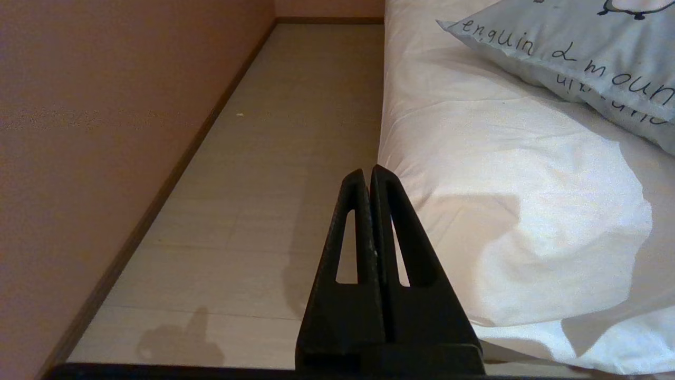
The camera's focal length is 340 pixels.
What's the as-the-crow-flies distance from pixel x=457, y=154 to pixel x=459, y=263? Use a full sentence. Measured in 3D, the distance from pixel x=457, y=154 to pixel x=459, y=263 is 13.5 cm.
What's the camera's distance to pixel x=244, y=169? Use a full sentence. Pixel x=244, y=169 sits 121.5 cm from the camera.
Which is nearer to us in this shot, pixel x=359, y=123 or pixel x=393, y=142? Use a full sentence. In the depth comparison of pixel x=359, y=123 and pixel x=393, y=142, the closer one is pixel x=393, y=142.
